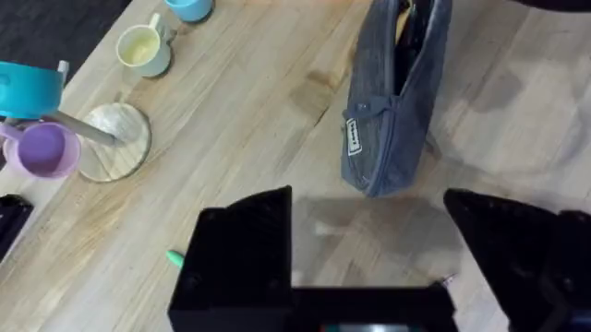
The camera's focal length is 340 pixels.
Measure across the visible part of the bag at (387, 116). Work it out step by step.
Physical span: about 18.3 cm
Opposite edges: (372, 195), (405, 26)
Span in the image = sqrt((405 - 372)^2 + (195 - 26)^2) = 172 px
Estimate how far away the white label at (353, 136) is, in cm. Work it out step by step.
Physical span: about 3.5 cm
Opposite edges: (352, 119), (355, 154)
Span in the image = sqrt((355 - 352)^2 + (154 - 119)^2) = 35 px
Distance = focal length * physical span / span in the image = 340 * 3.5 / 35 = 34.0 cm
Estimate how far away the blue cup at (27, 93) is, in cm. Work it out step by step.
Physical span: about 4.0 cm
Opposite edges: (24, 118), (32, 67)
Span in the image = sqrt((32 - 24)^2 + (118 - 67)^2) = 52 px
Distance = focal length * physical span / span in the image = 340 * 4.0 / 52 = 26.2 cm
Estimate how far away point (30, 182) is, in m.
0.42
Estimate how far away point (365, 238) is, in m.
0.35
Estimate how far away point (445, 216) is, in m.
0.35
